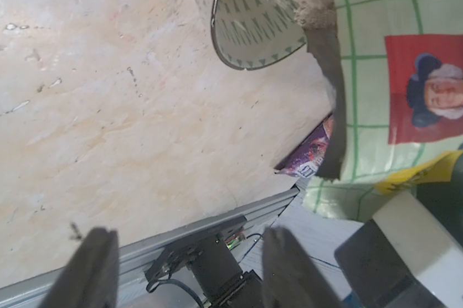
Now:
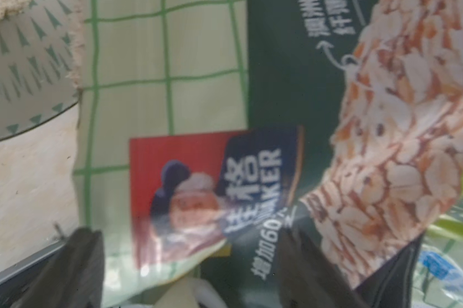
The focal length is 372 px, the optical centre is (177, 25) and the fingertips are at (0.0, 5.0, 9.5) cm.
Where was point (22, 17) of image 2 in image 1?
out of view
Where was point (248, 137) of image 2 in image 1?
out of view
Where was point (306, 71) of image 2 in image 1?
out of view
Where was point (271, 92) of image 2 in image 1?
out of view
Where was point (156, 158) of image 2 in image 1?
[409, 50]
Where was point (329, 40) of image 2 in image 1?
out of view
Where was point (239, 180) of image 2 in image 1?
out of view
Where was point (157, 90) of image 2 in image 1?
[404, 2]
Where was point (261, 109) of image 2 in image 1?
out of view
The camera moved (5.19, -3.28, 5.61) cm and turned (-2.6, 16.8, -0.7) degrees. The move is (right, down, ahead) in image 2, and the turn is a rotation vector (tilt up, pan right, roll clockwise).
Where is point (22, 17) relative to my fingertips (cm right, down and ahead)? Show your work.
Match in image 1: out of view, so can't triangulate
Depth: about 17.3 cm
Right of the camera = (x - centre x) * depth / focal length = (22 - 177) * 17.3 / 372 = -7.2 cm
Down from the camera = (y - centre y) * depth / focal length = (17 - 25) * 17.3 / 372 = -0.4 cm
Offset = (right, down, depth) - fingertips = (-7.2, -0.4, 17.3) - (0.0, 5.0, 9.5) = (-7.2, -5.4, 7.8) cm
Between the fingers? no
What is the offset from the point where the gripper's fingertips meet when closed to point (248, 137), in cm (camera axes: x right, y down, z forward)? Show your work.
Match in image 1: out of view, so can't triangulate
Depth: about 9.5 cm
Right of the camera: about 1.8 cm
Down from the camera: about 2.7 cm
Offset = (right, down, depth) - fingertips = (1.8, 2.7, 9.5) - (0.0, 5.0, 9.5) = (1.8, -2.3, 0.0) cm
Between the fingers? no
